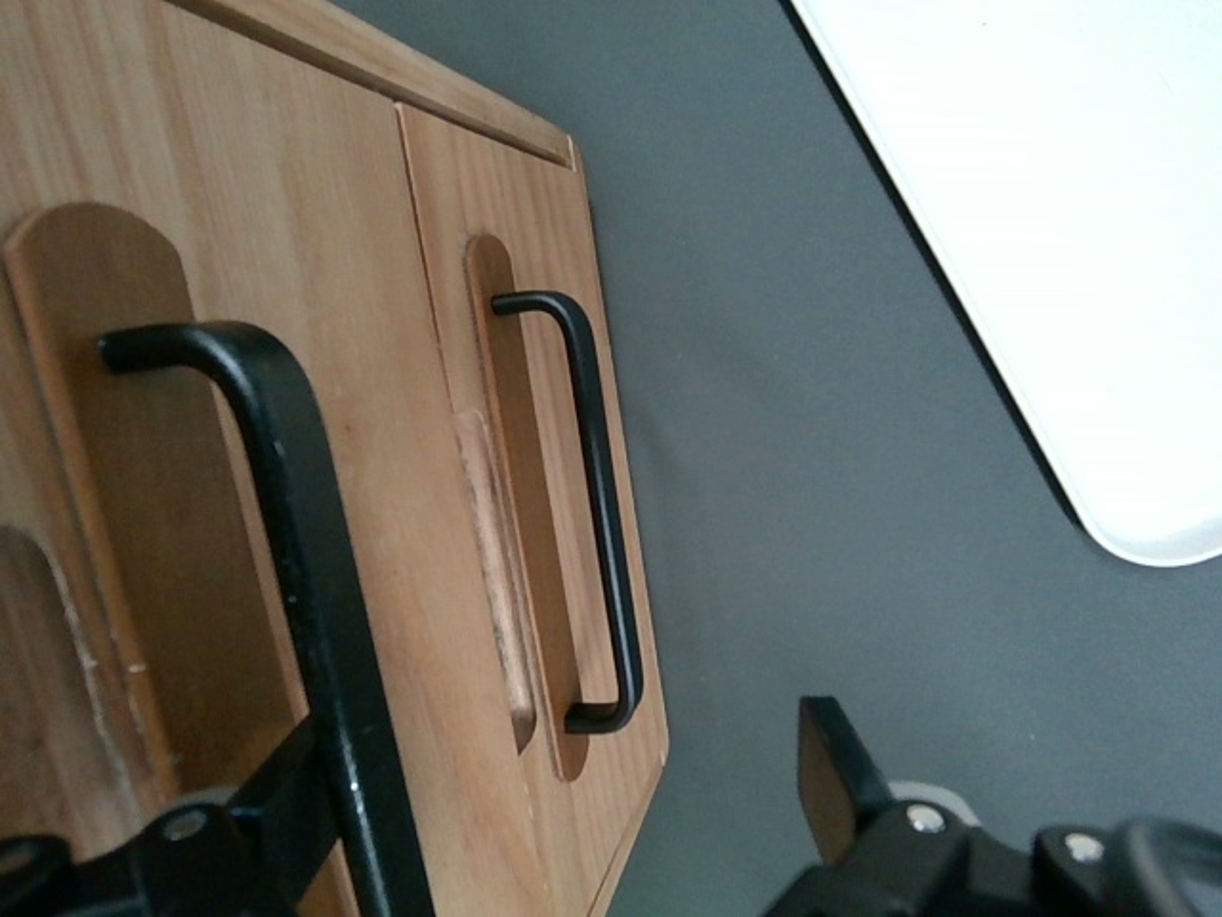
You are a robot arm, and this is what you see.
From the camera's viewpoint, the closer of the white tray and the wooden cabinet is the wooden cabinet.
